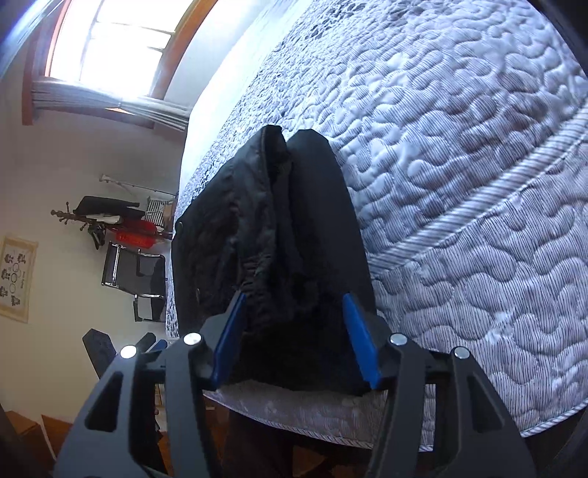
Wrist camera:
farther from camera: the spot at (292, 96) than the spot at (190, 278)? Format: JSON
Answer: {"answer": true}
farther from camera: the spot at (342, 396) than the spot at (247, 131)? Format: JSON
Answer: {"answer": false}
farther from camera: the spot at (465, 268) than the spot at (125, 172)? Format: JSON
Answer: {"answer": false}
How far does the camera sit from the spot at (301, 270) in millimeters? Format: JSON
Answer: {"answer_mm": 147}
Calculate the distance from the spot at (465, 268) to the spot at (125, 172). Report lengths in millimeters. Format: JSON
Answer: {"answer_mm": 3013}
